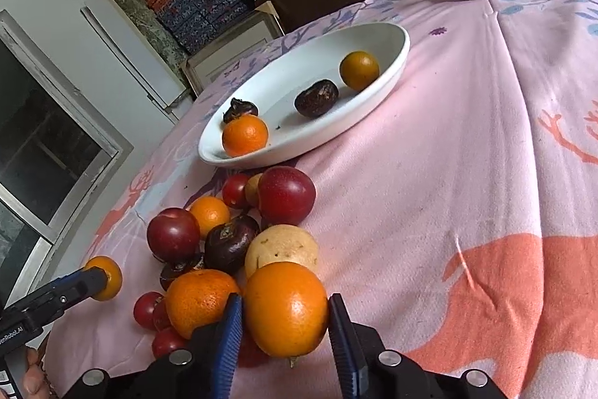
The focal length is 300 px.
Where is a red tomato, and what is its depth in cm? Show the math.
Pixel: (234, 197)
Endpoints: (234, 208), (236, 174)
Apparent size = √((236 - 234)² + (208 - 174)²) = 34 px
Physical size ≈ 2.8 cm
Distance from the camera = focal length · physical size / apparent size = 300 · 2.8 / 34 = 24.7 cm
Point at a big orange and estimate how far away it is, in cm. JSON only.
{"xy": [285, 299], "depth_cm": 10.7}
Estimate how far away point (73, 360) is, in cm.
25.8
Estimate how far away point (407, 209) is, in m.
0.153
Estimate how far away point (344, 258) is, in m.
0.160
